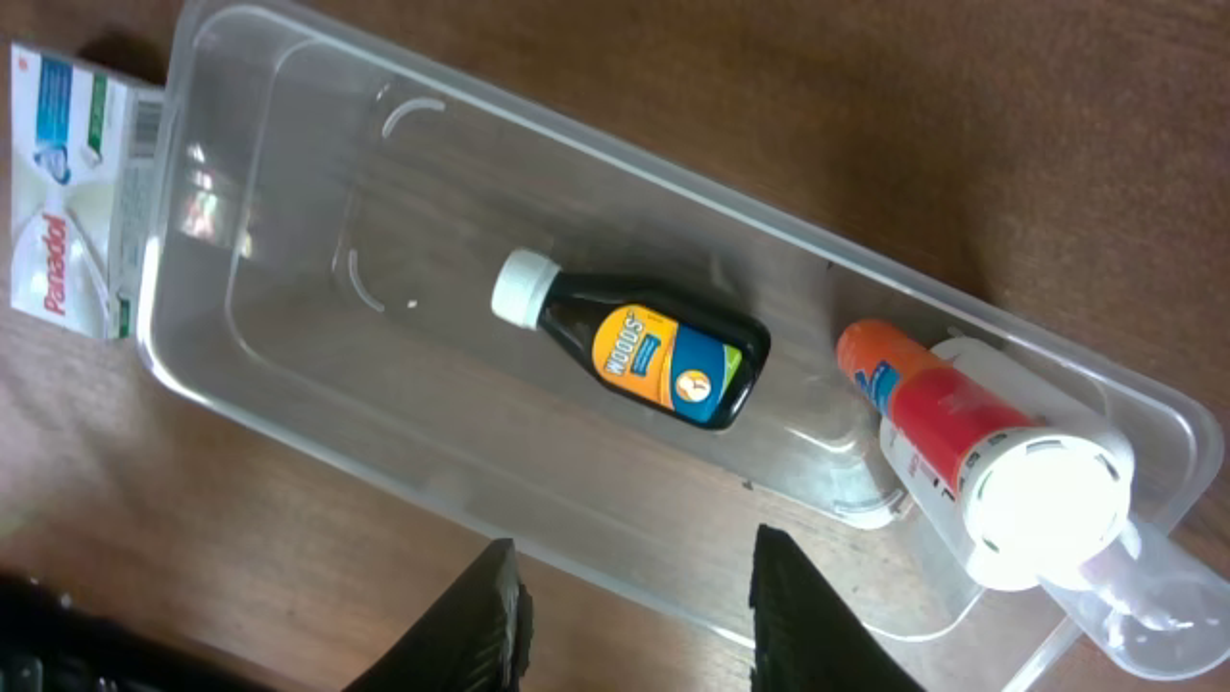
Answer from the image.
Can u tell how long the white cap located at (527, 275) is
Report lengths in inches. 1.2 inches
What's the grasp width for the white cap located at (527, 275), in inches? 0.8 inches
